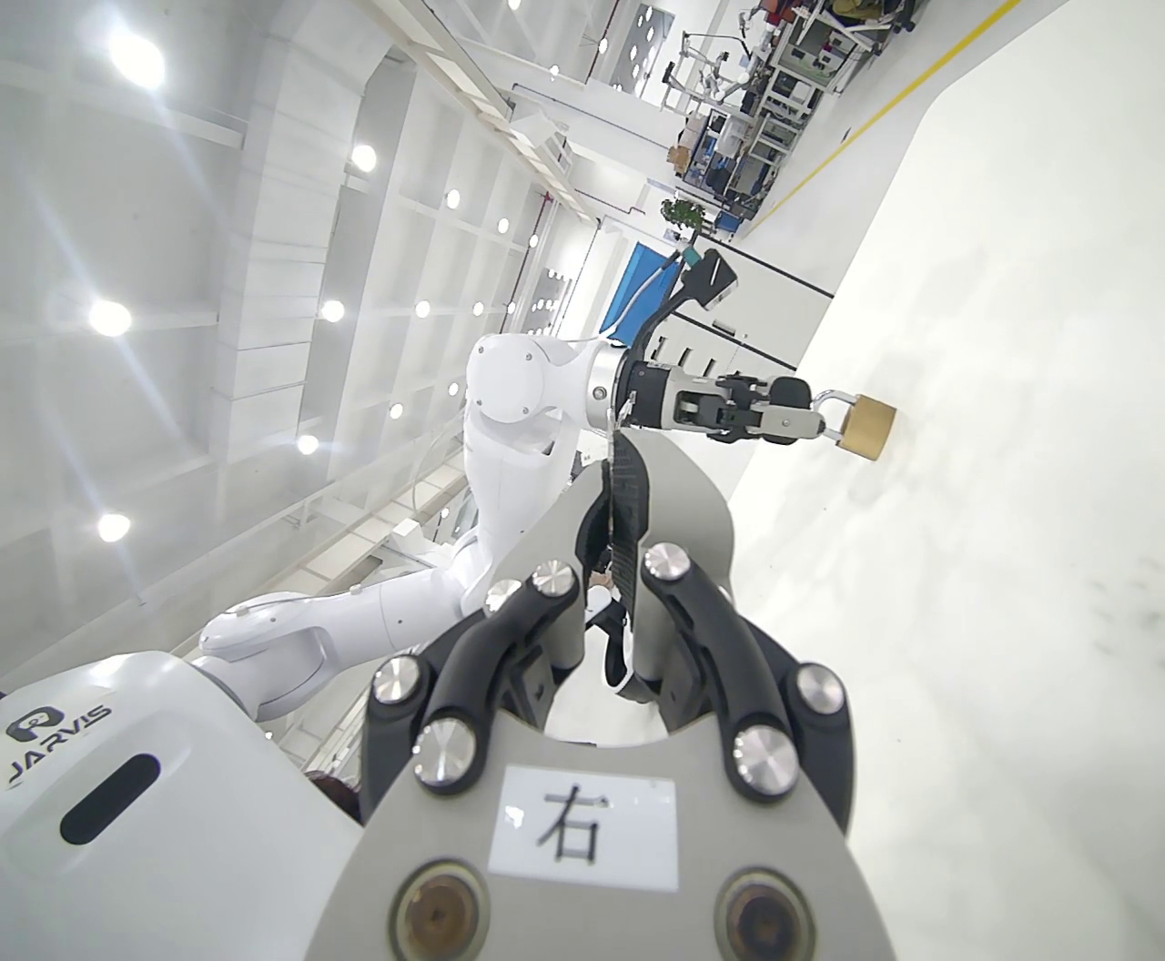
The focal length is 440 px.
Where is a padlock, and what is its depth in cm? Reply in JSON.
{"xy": [867, 421], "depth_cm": 33.9}
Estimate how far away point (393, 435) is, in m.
5.226
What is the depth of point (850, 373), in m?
0.429
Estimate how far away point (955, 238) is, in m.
0.343
